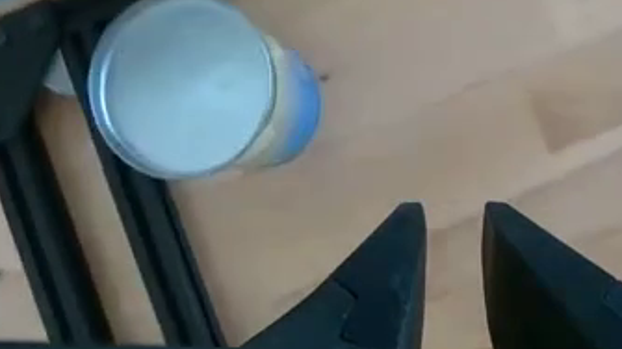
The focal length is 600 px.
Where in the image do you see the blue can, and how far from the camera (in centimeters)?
(195, 88), 22.5 centimeters

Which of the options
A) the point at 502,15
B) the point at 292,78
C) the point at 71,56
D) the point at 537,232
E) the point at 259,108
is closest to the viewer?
the point at 537,232

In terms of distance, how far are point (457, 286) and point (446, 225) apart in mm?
31

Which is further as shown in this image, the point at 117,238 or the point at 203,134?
the point at 117,238

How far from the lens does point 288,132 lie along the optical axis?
261 mm

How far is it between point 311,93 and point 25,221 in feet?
0.518

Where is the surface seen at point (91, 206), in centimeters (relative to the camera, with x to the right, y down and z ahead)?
(-11.3, 1.6, 33.5)

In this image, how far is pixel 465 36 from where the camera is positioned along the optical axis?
29.6cm

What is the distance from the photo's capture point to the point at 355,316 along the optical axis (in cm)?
6.6

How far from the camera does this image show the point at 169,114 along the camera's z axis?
0.226m

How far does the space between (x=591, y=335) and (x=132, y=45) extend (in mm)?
204

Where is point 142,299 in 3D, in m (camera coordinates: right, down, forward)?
(-0.085, 0.064, 0.331)

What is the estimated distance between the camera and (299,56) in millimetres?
305

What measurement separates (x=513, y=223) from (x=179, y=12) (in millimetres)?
170

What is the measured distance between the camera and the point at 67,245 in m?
0.329

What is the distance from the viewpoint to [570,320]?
6.3cm

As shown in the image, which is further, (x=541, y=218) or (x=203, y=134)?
(x=541, y=218)

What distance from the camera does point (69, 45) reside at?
0.314 metres
